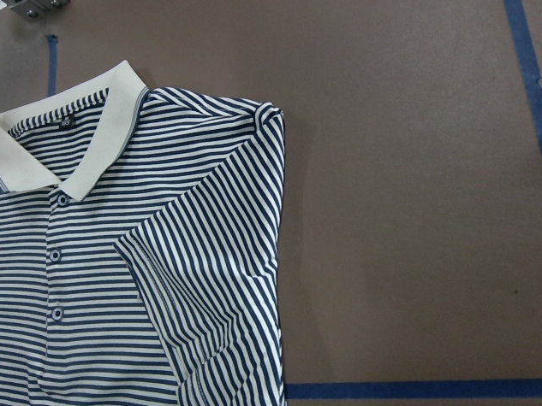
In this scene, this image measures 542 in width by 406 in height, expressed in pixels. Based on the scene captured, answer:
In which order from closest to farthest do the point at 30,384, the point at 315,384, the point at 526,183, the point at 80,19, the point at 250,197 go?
the point at 526,183, the point at 315,384, the point at 250,197, the point at 30,384, the point at 80,19

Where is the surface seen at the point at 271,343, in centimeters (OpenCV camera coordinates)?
(0.1, 9.1, 25.7)

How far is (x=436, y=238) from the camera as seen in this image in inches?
9.80

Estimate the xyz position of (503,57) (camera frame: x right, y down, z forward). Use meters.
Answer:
(0.150, -0.094, 0.254)

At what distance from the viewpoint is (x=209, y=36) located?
0.34 m

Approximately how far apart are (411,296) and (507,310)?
0.05 metres

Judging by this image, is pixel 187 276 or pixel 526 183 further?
pixel 187 276

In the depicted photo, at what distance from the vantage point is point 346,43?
0.29m

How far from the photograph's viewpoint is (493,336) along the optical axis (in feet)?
0.75

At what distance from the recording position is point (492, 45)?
0.846 ft

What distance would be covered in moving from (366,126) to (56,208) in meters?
0.28

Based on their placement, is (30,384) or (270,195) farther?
(30,384)

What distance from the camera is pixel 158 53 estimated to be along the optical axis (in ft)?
1.17

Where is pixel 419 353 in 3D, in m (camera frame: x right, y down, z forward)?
(0.090, 0.091, 0.240)

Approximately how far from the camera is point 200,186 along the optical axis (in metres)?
0.31

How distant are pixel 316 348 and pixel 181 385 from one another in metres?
0.10

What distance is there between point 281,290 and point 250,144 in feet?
0.35

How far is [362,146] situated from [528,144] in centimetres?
10.0

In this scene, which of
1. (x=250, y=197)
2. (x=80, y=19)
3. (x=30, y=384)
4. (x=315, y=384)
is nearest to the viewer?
(x=315, y=384)

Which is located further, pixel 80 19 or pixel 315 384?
pixel 80 19

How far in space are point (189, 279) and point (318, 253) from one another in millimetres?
95

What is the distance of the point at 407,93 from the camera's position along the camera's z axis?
27.2 cm

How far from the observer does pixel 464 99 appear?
258mm
